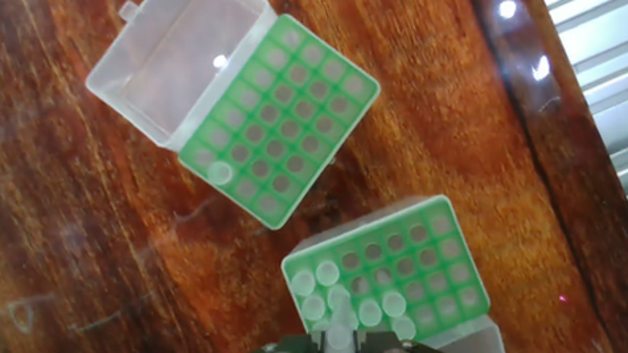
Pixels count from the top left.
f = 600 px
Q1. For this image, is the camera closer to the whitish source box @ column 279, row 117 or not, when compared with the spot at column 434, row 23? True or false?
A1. true

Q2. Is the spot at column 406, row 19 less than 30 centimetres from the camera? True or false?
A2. false

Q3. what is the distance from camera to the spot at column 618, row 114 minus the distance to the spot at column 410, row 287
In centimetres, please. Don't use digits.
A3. thirteen centimetres

